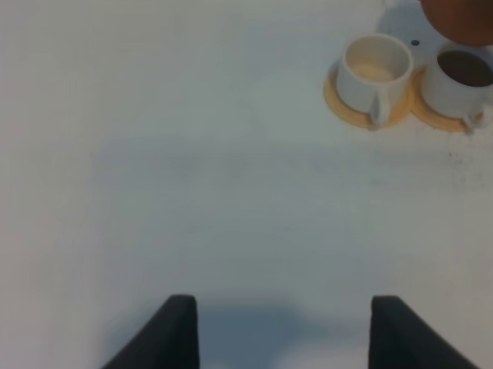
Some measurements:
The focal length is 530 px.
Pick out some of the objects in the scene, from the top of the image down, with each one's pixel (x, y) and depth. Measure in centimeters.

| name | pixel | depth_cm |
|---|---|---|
| white ceramic mug | [374, 70] | 43.0 |
| round cork coaster | [421, 109] | 42.9 |
| round cork coaster | [348, 115] | 41.9 |

